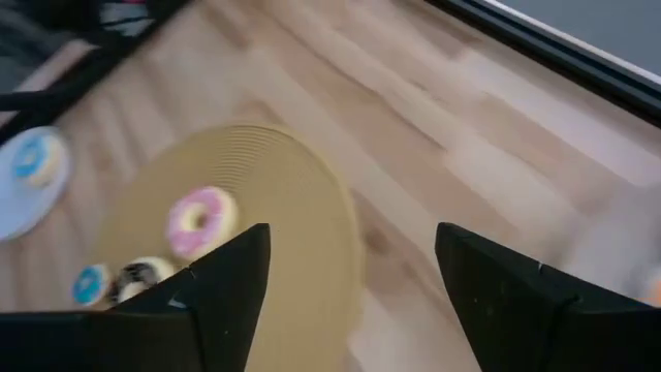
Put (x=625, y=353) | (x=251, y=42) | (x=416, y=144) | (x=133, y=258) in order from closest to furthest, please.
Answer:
(x=625, y=353) → (x=416, y=144) → (x=133, y=258) → (x=251, y=42)

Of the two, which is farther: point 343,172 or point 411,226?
point 343,172

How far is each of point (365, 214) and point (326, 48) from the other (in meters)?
0.233

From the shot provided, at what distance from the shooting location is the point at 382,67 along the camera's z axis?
1.284ft

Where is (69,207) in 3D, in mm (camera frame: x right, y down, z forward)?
(-380, 35, 486)

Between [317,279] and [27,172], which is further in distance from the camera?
[27,172]

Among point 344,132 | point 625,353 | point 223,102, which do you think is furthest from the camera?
point 223,102

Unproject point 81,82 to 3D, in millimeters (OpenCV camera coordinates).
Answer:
(-431, -176, 576)

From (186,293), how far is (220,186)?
1.163 ft

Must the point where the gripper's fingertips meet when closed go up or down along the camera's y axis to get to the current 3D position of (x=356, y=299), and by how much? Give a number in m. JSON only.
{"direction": "down", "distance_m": 0.085}

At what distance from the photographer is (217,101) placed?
46.5 cm

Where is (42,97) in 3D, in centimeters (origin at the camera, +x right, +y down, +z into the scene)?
(-49.1, -14.7, 56.8)

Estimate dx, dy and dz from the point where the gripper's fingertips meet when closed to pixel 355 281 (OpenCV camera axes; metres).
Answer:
(0.013, 0.070, 0.196)

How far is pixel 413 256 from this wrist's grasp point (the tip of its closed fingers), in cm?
20.6

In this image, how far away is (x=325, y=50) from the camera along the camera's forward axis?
433 millimetres

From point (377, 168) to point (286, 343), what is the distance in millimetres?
188

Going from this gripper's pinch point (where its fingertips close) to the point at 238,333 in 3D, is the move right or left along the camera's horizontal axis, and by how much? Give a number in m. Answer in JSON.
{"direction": "left", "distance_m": 0.032}

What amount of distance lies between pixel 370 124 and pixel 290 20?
226 mm

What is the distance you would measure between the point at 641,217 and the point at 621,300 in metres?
0.248

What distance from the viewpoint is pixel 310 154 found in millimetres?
375

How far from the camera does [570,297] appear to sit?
0.206ft

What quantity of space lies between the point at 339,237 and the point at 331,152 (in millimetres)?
97

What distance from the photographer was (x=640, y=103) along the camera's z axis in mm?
272

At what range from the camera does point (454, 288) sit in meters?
0.100

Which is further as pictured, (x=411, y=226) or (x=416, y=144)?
(x=416, y=144)

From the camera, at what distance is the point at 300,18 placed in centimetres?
47.4

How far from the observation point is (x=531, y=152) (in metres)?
0.299
